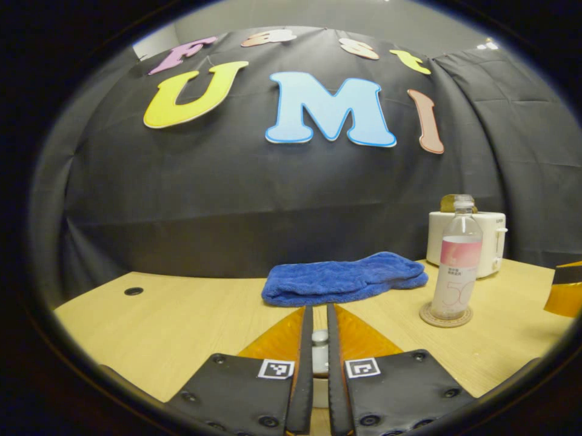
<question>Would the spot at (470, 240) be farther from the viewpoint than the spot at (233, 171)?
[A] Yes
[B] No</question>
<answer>[B] No</answer>
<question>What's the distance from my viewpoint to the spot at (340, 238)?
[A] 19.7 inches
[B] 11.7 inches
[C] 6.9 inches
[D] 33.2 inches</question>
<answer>[A] 19.7 inches</answer>
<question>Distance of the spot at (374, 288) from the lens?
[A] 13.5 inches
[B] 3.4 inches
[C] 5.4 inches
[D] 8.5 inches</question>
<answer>[A] 13.5 inches</answer>
